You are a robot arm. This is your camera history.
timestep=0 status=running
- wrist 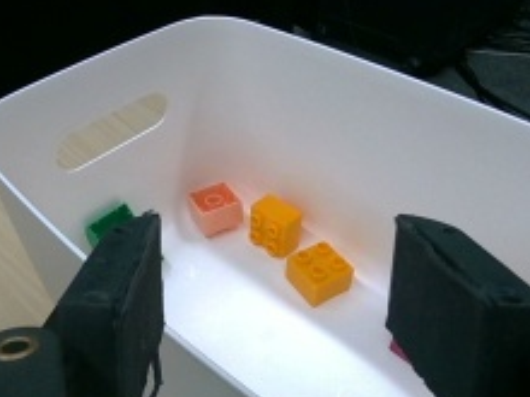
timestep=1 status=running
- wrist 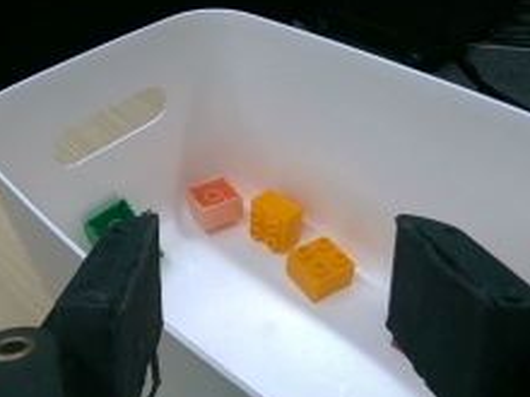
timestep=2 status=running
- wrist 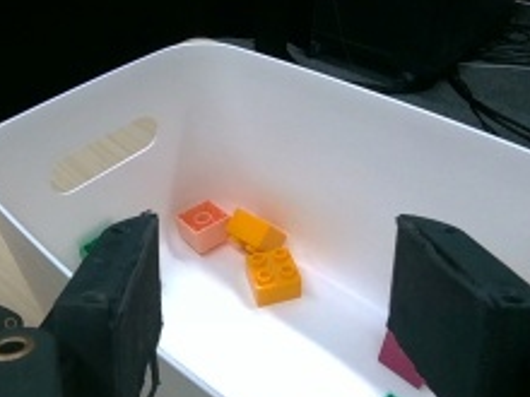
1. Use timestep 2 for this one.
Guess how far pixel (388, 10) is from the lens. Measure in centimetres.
172.9
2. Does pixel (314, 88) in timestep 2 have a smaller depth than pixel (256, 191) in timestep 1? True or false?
True.
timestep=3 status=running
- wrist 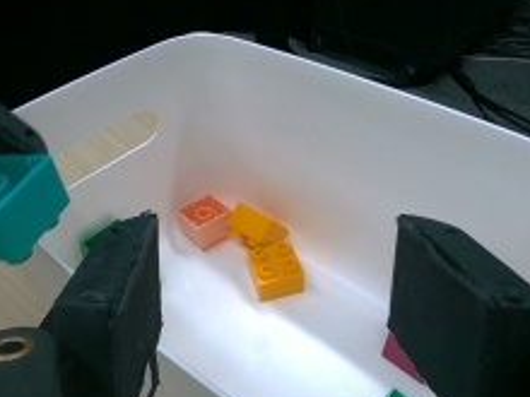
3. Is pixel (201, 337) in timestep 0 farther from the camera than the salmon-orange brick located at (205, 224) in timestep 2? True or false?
False.
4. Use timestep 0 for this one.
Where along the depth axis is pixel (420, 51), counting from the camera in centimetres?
176.6
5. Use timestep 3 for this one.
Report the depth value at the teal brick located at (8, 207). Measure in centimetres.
14.9
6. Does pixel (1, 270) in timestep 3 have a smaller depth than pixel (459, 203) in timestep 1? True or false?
False.
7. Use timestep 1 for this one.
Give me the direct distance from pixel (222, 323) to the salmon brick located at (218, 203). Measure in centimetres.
8.7
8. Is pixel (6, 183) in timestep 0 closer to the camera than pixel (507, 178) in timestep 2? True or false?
True.
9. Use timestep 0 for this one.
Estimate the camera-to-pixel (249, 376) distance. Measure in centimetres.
30.3
